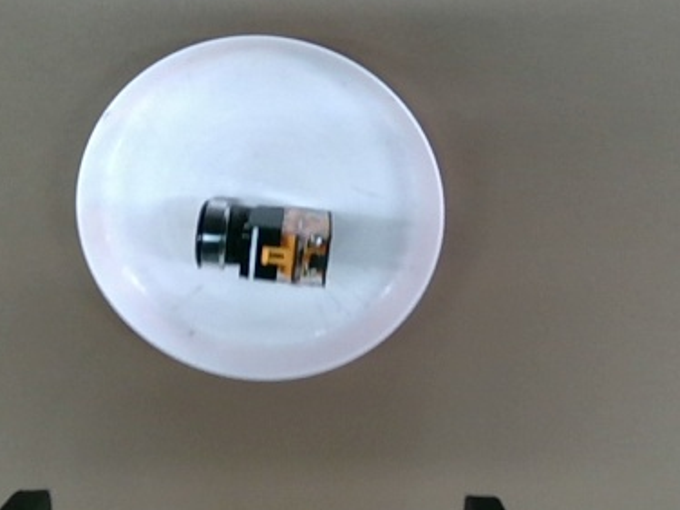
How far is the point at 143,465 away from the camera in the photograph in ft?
1.418

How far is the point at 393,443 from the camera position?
432 millimetres

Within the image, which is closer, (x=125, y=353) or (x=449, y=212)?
(x=449, y=212)

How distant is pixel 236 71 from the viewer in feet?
1.106

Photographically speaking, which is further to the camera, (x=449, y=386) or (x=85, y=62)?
(x=449, y=386)

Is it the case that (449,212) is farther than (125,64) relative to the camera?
Yes

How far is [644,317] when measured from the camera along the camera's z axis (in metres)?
0.404

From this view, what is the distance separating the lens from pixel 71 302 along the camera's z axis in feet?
1.268

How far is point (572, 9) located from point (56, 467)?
0.393m

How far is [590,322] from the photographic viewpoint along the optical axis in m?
0.404

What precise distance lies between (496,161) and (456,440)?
176 millimetres

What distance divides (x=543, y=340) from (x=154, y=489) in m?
0.257

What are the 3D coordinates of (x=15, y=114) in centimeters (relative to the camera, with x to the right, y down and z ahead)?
(-16.4, -7.1, 34.4)

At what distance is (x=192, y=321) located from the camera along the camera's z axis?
0.389 meters

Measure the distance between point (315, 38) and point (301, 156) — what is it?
0.058m

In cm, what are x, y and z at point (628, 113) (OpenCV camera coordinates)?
(14.5, -7.2, 35.8)

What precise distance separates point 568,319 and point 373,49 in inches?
7.40

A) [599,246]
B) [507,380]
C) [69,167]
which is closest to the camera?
[69,167]

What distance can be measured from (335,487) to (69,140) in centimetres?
26.3

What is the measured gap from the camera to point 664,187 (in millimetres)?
374

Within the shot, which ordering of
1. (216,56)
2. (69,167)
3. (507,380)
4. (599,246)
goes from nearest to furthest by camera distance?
1. (216,56)
2. (69,167)
3. (599,246)
4. (507,380)

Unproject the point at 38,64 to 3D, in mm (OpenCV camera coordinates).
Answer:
(-148, -93, 335)

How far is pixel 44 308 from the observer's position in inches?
15.25
